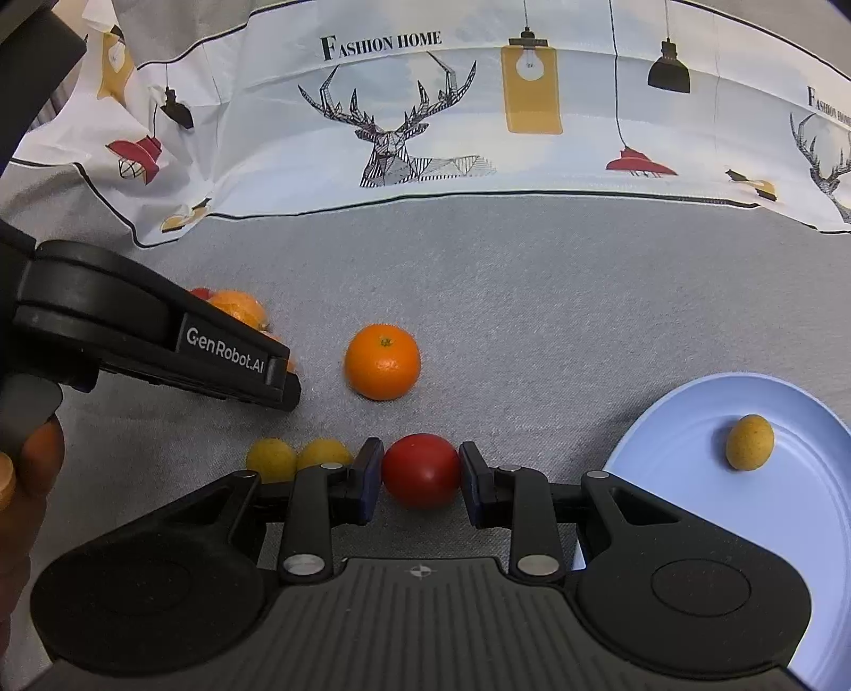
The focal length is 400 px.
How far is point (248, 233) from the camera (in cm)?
31.0
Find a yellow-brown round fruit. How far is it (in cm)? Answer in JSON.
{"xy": [320, 452], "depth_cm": 16.5}
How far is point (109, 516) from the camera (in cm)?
16.5
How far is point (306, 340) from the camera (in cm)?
23.4
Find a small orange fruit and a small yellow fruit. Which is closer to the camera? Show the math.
Small orange fruit: pixel (382, 358), depth ≈ 19.1 cm
Small yellow fruit: pixel (749, 442), depth ≈ 13.8 cm
Comparison: 13.8 < 19.1
Closer: small yellow fruit
